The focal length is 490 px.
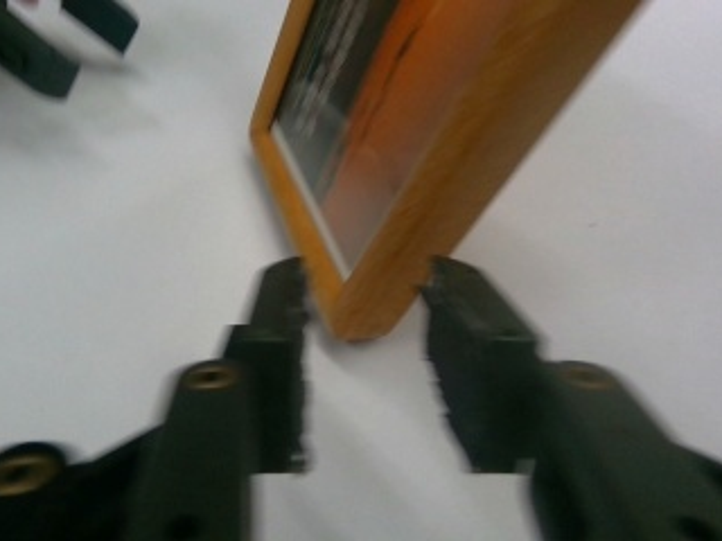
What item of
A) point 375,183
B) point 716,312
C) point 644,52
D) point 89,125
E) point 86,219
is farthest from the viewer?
point 644,52

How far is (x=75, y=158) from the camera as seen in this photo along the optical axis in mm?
229

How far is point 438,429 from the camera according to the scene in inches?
6.09

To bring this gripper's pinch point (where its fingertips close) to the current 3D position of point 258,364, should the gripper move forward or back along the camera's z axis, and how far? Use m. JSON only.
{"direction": "back", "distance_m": 0.038}

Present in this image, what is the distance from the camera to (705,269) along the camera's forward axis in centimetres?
19.6

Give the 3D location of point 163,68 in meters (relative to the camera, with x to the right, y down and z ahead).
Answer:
(-0.116, -0.118, 0.278)

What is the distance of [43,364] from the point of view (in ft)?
0.54

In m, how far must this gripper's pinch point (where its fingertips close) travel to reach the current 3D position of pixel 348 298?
0.04

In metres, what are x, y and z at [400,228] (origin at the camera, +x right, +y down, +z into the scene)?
(0.010, -0.011, 0.125)

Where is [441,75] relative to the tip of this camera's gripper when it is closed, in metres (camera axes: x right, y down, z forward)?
(0.019, -0.055, 0.010)

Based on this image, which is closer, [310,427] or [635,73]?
[310,427]

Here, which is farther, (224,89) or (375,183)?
(224,89)

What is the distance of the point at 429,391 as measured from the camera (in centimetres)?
16.3

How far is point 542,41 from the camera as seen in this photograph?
103 mm

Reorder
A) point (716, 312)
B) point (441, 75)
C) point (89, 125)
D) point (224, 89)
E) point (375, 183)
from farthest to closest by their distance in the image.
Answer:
point (224, 89) > point (89, 125) > point (716, 312) > point (375, 183) > point (441, 75)

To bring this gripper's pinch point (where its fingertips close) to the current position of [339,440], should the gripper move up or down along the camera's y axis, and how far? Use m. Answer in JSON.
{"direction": "down", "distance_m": 0.046}

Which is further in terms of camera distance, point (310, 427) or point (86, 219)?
point (86, 219)

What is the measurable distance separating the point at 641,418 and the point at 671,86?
0.27 m

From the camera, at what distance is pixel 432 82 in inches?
4.98

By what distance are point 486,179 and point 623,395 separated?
70mm

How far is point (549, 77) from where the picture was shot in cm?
10.9

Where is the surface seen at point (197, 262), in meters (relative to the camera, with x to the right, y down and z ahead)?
(-0.066, -0.003, 0.193)

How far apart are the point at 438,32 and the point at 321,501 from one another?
0.432 feet

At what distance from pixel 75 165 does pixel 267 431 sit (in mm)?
208

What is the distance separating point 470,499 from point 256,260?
0.373ft

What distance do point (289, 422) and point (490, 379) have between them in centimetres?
3.2

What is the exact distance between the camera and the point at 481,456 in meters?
0.08
